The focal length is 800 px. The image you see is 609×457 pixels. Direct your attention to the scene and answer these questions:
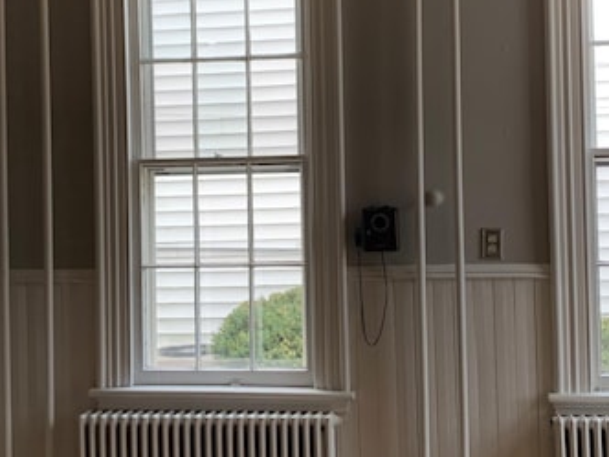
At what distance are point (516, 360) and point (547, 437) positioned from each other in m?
0.30

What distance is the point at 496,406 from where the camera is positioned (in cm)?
299

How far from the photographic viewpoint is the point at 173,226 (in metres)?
3.16

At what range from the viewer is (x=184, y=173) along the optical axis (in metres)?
3.13

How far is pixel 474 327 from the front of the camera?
9.82 ft

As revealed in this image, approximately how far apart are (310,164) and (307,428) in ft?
3.16

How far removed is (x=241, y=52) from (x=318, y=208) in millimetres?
678

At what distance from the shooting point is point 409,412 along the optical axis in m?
3.02

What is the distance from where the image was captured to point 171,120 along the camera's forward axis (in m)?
3.14

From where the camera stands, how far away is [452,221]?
2.97 meters

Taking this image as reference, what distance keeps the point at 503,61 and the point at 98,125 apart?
5.08ft

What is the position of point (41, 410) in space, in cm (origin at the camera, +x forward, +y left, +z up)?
(319, 103, -71)

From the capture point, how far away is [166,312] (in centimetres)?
318

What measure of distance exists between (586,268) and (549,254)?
5.4 inches

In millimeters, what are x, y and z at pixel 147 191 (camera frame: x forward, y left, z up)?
(3164, 617, 146)

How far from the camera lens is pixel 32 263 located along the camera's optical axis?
3168 mm

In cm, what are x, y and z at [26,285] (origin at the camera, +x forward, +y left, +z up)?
(318, 109, -22)

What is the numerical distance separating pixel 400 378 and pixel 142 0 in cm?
176
